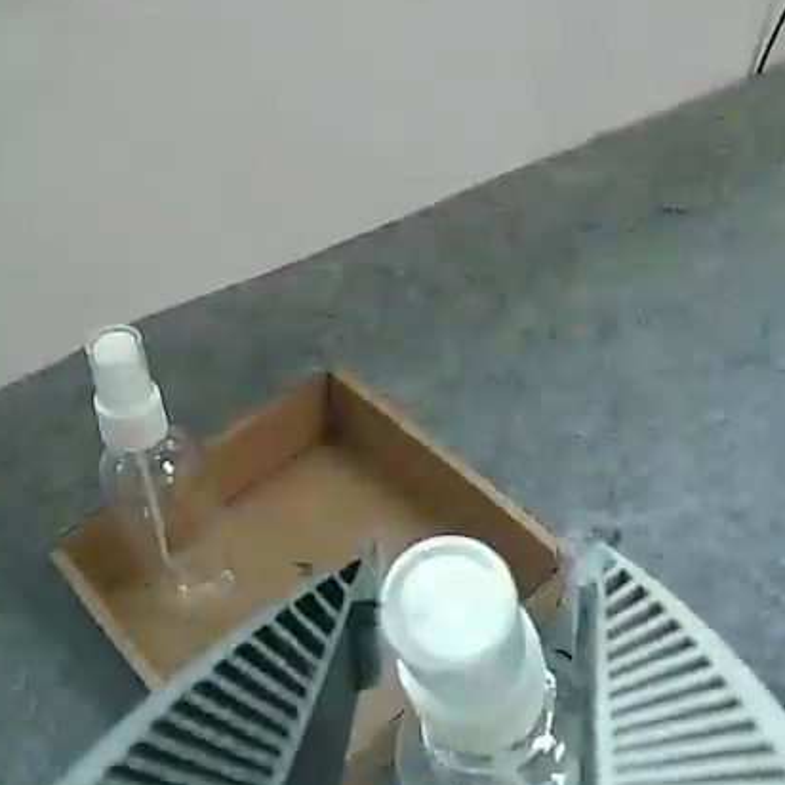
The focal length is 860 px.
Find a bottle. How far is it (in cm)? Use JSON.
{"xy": [151, 473], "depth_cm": 31.9}
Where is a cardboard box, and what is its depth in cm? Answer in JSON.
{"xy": [321, 475], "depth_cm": 42.3}
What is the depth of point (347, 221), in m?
0.54
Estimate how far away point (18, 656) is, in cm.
37.2
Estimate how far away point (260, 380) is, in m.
0.47
